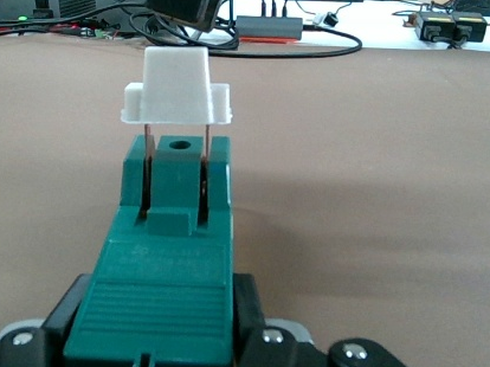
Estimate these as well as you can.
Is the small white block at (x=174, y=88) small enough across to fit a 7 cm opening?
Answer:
yes
